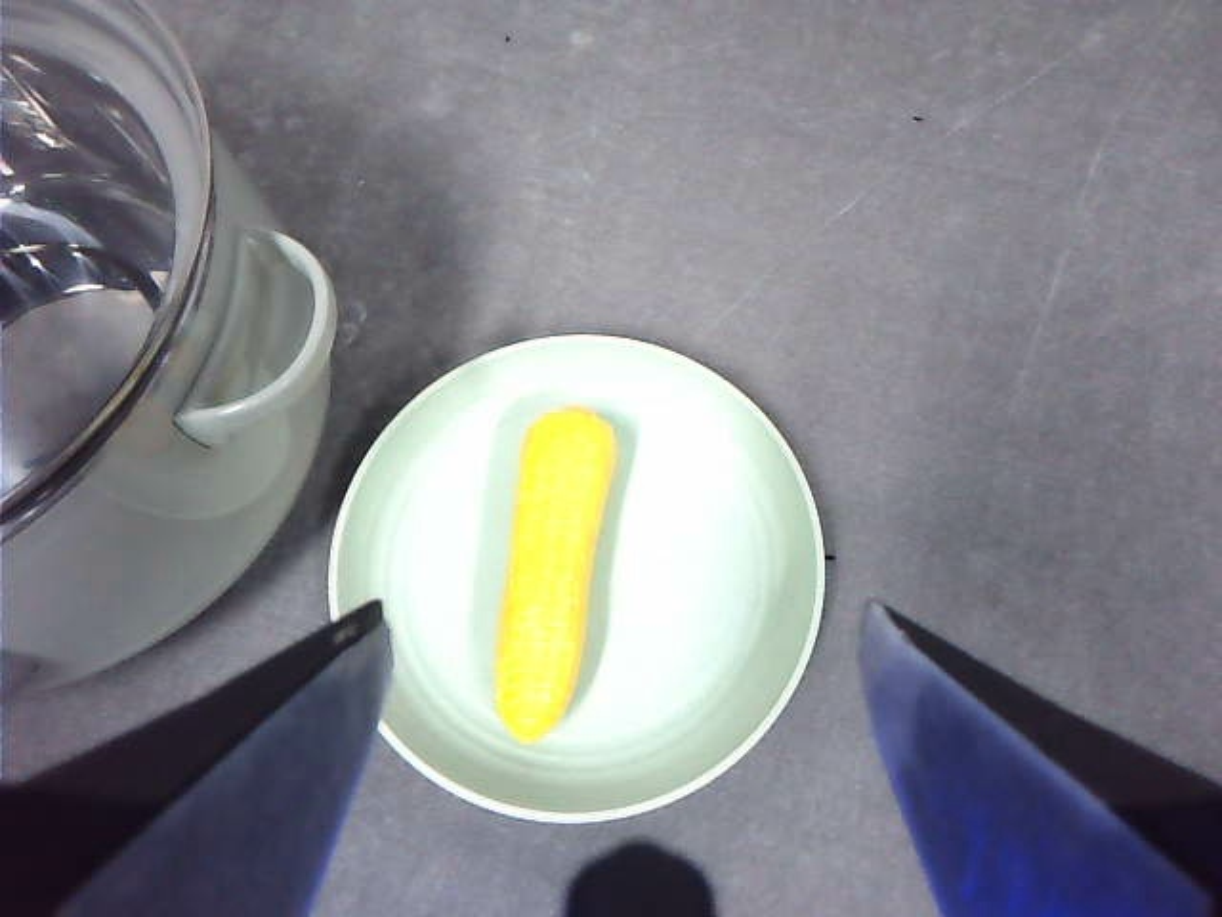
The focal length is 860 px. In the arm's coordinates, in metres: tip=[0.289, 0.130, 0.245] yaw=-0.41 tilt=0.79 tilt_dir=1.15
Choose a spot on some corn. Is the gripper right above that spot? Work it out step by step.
Corn: pixel (556, 562)
Where the gripper would land: (606, 757)
Error right in the picture ~ -0.022 m
Error up in the picture ~ 0.069 m
Picture right, in the arm's axes = (cos(yaw), sin(yaw)) = (cos(-0.41), sin(-0.41)) = (0.917, -0.399)
Picture up, in the arm's axes = (-sin(yaw), cos(yaw)) = (0.399, 0.917)
Move = error right * picture right + error up * picture up = -0.022 * (0.917, -0.399) + 0.069 * (0.399, 0.917) = (0.007, 0.072) m
Goal = tip + move = (0.289, 0.130) + (0.007, 0.072) = (0.296, 0.202) m
Length of the move = sqrt(0.007**2 + 0.072**2) = 0.072 m
Lined up (within 0.02 m)? 0.072 >= 0.02, so no
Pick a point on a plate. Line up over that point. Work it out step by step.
Plate: pixel (736, 575)
Where the gripper would land: (606, 757)
Error right in the picture ~ 0.055 m
Error up in the picture ~ 0.075 m
Picture right, in the arm's axes = (cos(yaw), sin(yaw)) = (cos(-0.41), sin(-0.41)) = (0.917, -0.399)
Picture up, in the arm's axes = (-sin(yaw), cos(yaw)) = (0.399, 0.917)
Move = error right * picture right + error up * picture up = 0.055 * (0.917, -0.399) + 0.075 * (0.399, 0.917) = (0.080, 0.047) m
Goal = tip + move = (0.289, 0.130) + (0.080, 0.047) = (0.369, 0.177) m
Length of the move = sqrt(0.080**2 + 0.047**2) = 0.093 m
Already lined up (within 0.02 m)? 0.093 >= 0.02, so no
